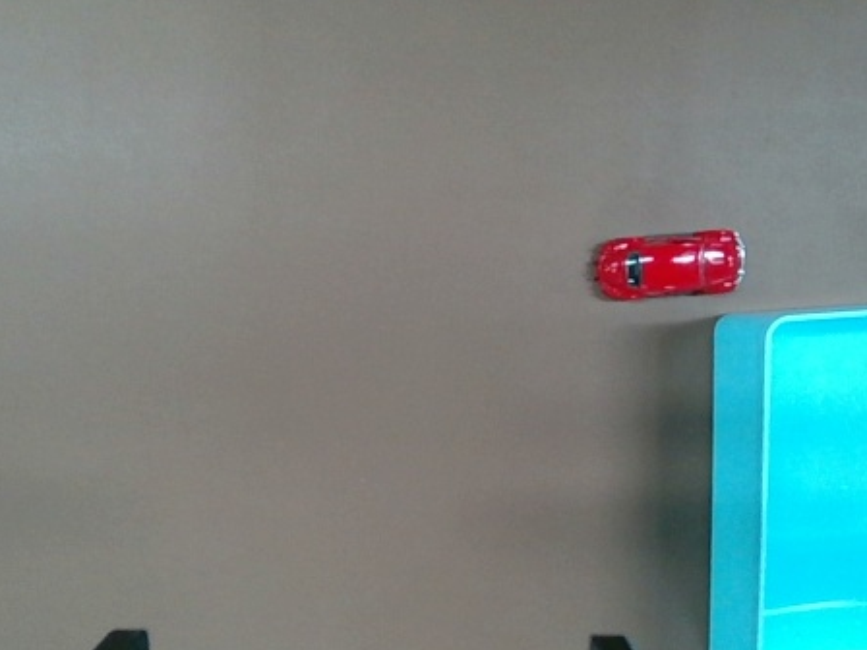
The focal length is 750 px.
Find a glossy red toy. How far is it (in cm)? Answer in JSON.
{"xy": [678, 264], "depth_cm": 54.6}
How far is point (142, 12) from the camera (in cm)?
51.7
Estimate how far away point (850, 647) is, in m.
0.63
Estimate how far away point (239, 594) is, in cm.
60.0
